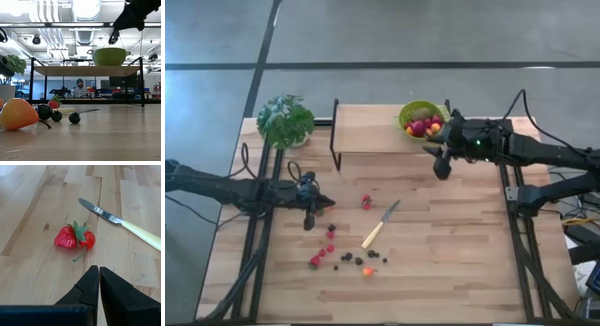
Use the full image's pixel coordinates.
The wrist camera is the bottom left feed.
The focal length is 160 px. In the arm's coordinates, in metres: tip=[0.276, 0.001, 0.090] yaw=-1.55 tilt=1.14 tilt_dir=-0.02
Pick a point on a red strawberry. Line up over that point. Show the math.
Red strawberry: pixel (65, 237)
Going straight down, the gripper lands at: (88, 320)
Error right in the picture ~ -0.032 m
Error up in the picture ~ 0.101 m
Picture right, in the arm's axes = (cos(yaw), sin(yaw)) = (cos(-1.55), sin(-1.55)) = (0.021, -1.000)
Picture up, in the arm's axes = (-sin(yaw), cos(yaw)) = (1.000, 0.021)
Move = error right * picture right + error up * picture up = -0.032 * (0.021, -1.000) + 0.101 * (1.000, 0.021) = (0.100, 0.034) m
Goal = tip + move = (0.276, 0.001) + (0.100, 0.034) = (0.376, 0.035) m
Distance to move = sqrt(0.100**2 + 0.034**2) = 0.106 m
Lined up before the move (within 0.02 m)? 0.106 >= 0.02, so no
